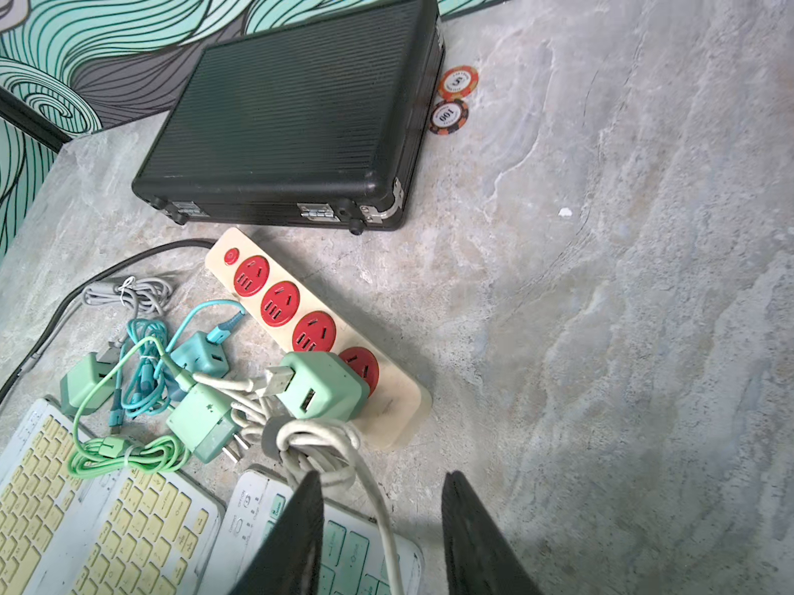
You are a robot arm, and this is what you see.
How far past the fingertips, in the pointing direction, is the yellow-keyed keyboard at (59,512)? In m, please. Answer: ~0.13 m.
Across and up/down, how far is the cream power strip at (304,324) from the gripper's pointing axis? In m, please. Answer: Left 0.06 m; down 0.05 m.
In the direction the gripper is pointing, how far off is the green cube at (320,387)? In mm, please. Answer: ~80 mm.
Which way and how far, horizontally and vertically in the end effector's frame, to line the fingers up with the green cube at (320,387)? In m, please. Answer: Left 0.03 m; down 0.03 m.
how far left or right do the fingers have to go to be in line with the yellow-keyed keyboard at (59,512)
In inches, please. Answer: Left 12 in.
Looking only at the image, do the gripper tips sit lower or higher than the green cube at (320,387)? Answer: Lower.
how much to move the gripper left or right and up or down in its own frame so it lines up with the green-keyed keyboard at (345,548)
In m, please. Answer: Left 0.02 m; down 0.15 m.
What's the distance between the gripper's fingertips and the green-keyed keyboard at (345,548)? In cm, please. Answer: ~16 cm.
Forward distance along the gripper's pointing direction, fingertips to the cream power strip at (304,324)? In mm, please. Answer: ~163 mm.
